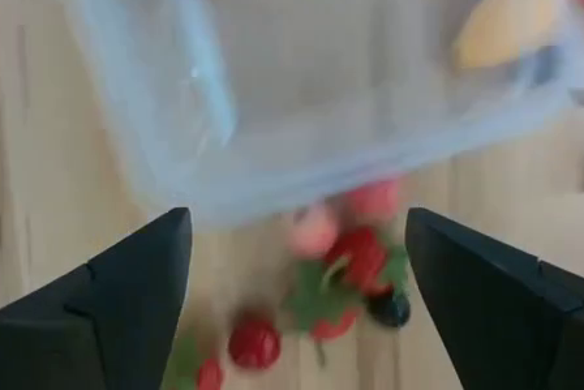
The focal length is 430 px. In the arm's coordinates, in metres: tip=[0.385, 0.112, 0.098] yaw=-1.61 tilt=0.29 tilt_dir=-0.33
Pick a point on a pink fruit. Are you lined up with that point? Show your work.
Pink fruit: at (314, 225)
Where the gripper would land: (273, 174)
Gap right in the image ≈ 0.018 m
Gap up in the image ≈ -0.021 m
Image right, in the arm's axes = (cos(yaw), sin(yaw)) = (cos(-1.61), sin(-1.61)) = (-0.039, -0.999)
Image up, in the arm's axes = (-sin(yaw), cos(yaw)) = (0.999, -0.039)
Move = gap right · image right + gap up · image up = 0.018 · (-0.039, -0.999) + (-0.021) · (0.999, -0.039) = (-0.022, -0.017) m
New position = tip + move = (0.385, 0.112) + (-0.022, -0.017) = (0.363, 0.095) m
Distance to move = √((-0.022)² + (-0.017)²) = 0.028 m
Lined up (within 0.02 m)? 0.028 ≥ 0.02, so no
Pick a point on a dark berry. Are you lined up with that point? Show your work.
Dark berry: at (390, 307)
Where the gripper would land: (273, 174)
Gap right in the image ≈ 0.058 m
Gap up in the image ≈ -0.064 m
Image right, in the arm's axes = (cos(yaw), sin(yaw)) = (cos(-1.61), sin(-1.61)) = (-0.039, -0.999)
Image up, in the arm's axes = (-sin(yaw), cos(yaw)) = (0.999, -0.039)
Move = gap right · image right + gap up · image up = 0.058 · (-0.039, -0.999) + (-0.064) · (0.999, -0.039) = (-0.066, -0.055) m
New position = tip + move = (0.385, 0.112) + (-0.066, -0.055) = (0.319, 0.057) m
Distance to move = √((-0.066)² + (-0.055)²) = 0.086 m
Lined up (within 0.02 m)? 0.086 ≥ 0.02, so no
